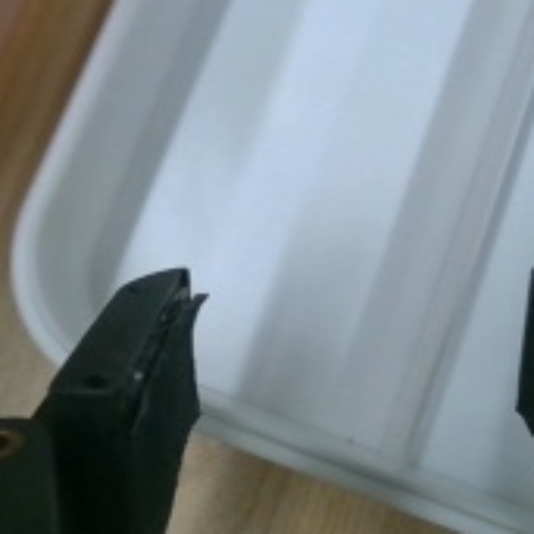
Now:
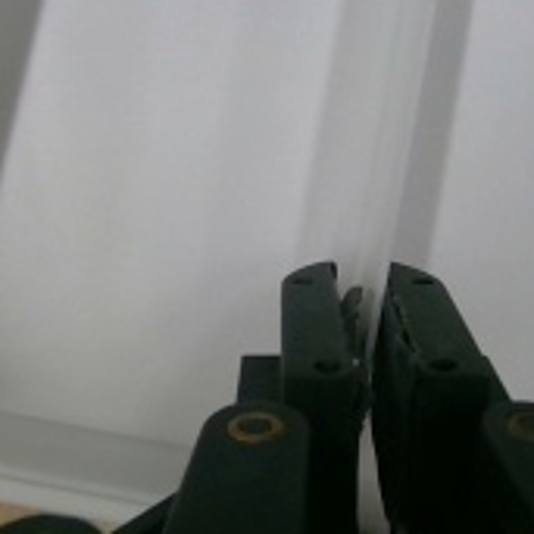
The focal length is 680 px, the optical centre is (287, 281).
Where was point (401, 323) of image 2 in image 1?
on the gripper
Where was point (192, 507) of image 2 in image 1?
on the gripper
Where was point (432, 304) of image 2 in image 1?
on the gripper
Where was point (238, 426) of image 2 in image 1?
on the gripper
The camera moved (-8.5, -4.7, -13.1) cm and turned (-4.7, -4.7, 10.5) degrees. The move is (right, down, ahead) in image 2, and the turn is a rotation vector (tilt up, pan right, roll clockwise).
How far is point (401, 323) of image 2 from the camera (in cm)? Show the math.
In image 1: it moves with the camera, so can't triangulate
Depth by eye ≈ 9.2 cm
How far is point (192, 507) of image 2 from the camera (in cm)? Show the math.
In image 1: it moves with the camera, so can't triangulate
Depth by eye ≈ 6.2 cm
